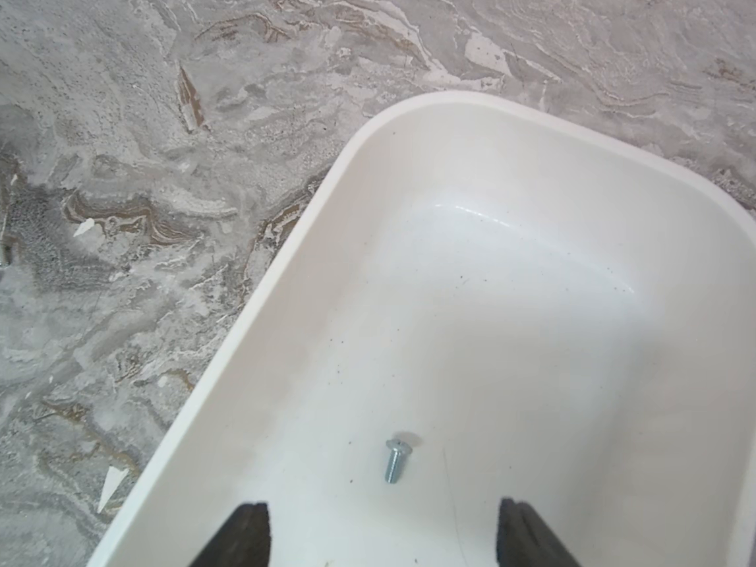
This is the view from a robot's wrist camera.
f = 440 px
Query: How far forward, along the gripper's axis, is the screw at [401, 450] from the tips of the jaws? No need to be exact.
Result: 3 in
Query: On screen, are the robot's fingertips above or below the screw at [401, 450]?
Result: below
